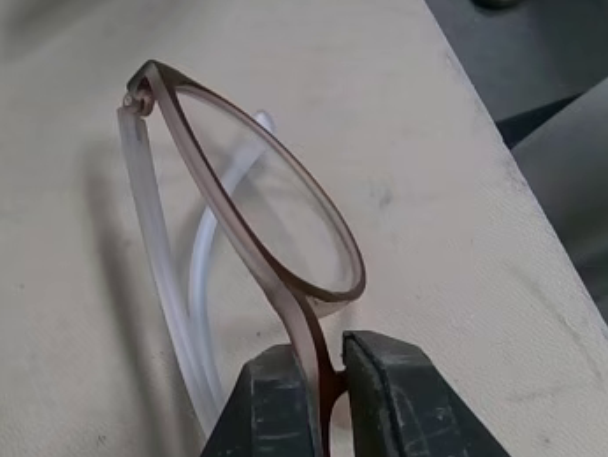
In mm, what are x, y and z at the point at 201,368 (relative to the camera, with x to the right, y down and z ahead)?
(-19, 26, 126)

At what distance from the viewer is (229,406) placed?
0.08m

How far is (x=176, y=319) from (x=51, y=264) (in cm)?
3.0

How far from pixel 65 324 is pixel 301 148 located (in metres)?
0.06

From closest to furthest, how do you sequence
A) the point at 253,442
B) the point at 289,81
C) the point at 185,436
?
the point at 253,442 → the point at 185,436 → the point at 289,81

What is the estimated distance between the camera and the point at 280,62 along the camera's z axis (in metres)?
0.17

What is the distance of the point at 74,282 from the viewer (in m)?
0.14

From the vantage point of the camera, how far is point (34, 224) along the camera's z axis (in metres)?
0.14

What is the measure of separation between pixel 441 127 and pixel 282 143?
0.117ft

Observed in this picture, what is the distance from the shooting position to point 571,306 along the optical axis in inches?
5.49

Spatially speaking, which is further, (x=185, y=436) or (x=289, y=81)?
(x=289, y=81)

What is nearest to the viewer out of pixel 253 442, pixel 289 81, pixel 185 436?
pixel 253 442

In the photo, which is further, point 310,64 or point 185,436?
point 310,64

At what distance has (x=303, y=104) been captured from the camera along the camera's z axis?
0.16 meters

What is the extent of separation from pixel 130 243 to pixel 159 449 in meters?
0.04

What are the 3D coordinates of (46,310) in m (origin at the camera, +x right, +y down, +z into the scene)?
(-0.051, 0.016, 0.134)

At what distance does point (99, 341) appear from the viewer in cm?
13.1

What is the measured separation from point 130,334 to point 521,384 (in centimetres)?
7.5

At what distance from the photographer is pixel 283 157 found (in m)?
0.15

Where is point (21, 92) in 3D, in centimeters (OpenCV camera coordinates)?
(-6.5, -3.2, 15.9)

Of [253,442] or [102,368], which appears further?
[102,368]

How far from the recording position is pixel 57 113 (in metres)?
0.16

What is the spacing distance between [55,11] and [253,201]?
0.240 ft
